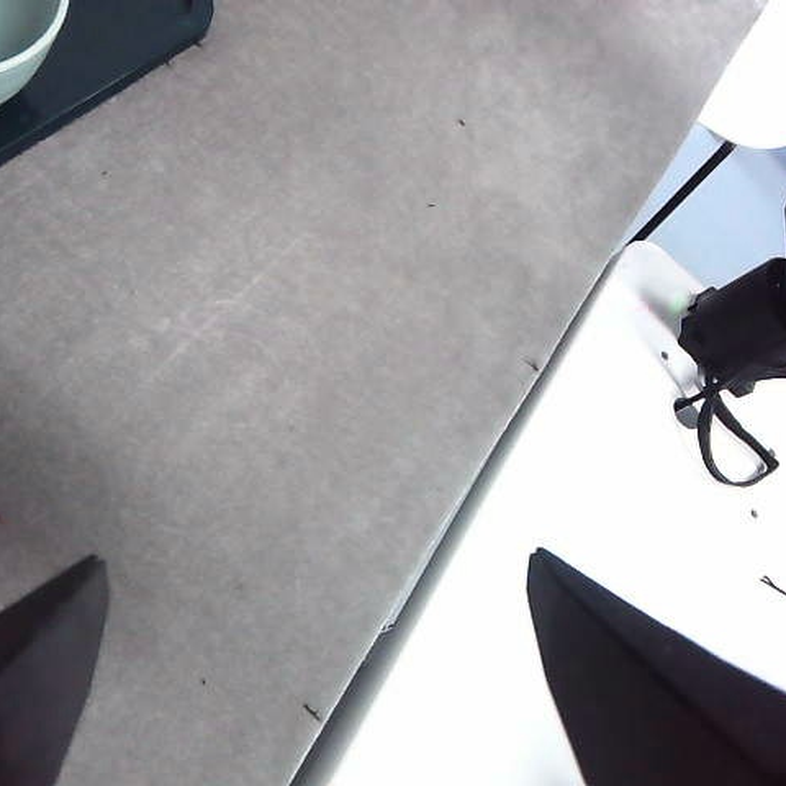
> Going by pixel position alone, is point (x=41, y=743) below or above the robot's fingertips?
below
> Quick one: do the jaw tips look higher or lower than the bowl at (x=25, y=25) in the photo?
lower
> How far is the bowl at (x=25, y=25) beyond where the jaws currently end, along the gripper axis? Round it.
24 centimeters
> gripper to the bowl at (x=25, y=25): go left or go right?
left
